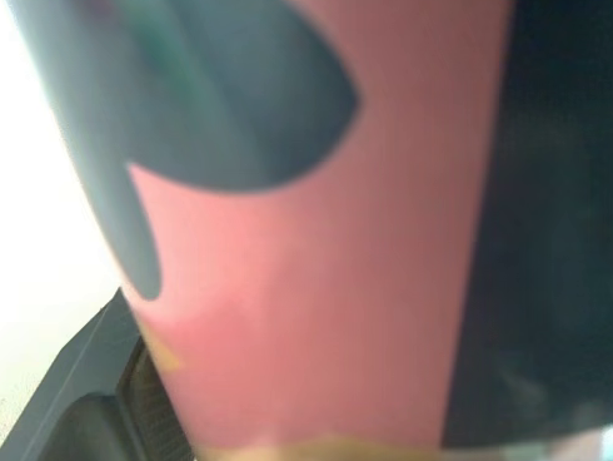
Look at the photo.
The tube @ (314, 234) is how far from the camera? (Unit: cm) 5.8 cm, roughly.
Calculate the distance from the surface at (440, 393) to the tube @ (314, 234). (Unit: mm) Close to 29 mm.
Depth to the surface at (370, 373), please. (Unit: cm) Looks like 6.7 cm.
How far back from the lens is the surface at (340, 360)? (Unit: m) Roughly 0.067 m.
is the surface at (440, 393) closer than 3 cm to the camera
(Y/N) N
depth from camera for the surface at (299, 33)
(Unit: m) The surface at (299, 33) sits about 0.045 m away.
